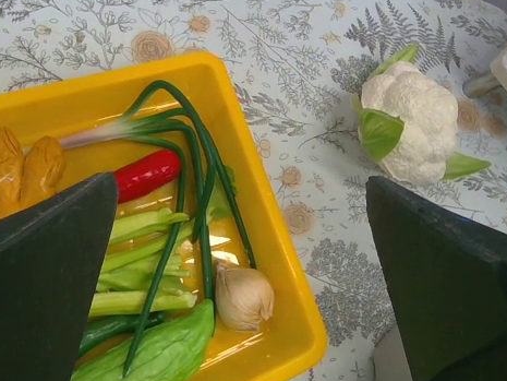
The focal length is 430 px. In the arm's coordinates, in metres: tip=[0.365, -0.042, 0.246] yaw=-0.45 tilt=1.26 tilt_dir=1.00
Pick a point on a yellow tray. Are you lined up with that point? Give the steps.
Yellow tray: at (244, 361)
Where the gripper would land if it went straight down: (156, 246)
Gap right in the picture ≈ 0.069 m
Gap up in the picture ≈ -0.081 m
Picture right, in the arm's axes = (cos(yaw), sin(yaw)) = (cos(-0.45), sin(-0.45)) = (0.900, -0.435)
Picture up, in the arm's axes = (-sin(yaw), cos(yaw)) = (0.435, 0.900)
Move = gap right · picture right + gap up · picture up = 0.069 · (0.900, -0.435) + (-0.081) · (0.435, 0.900) = (0.027, -0.103) m
New position = tip + move = (0.365, -0.042) + (0.027, -0.103) = (0.392, -0.145) m
Length of the move = √(0.027² + (-0.103)²) = 0.106 m
Lined up (within 0.02 m)? 0.106 ≥ 0.02, so no
